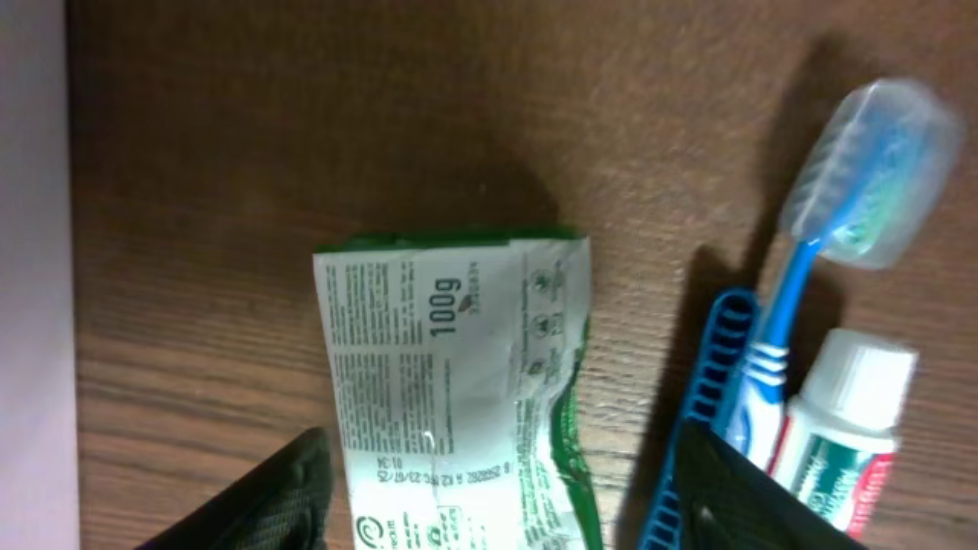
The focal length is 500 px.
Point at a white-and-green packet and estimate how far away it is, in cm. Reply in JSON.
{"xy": [456, 313], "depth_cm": 9.4}
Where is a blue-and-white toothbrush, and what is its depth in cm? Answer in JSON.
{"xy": [880, 159], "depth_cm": 10.6}
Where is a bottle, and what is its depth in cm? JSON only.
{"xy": [841, 442], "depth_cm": 10.9}
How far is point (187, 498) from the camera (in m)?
0.136
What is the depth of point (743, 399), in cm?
11.8
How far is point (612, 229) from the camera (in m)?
0.123
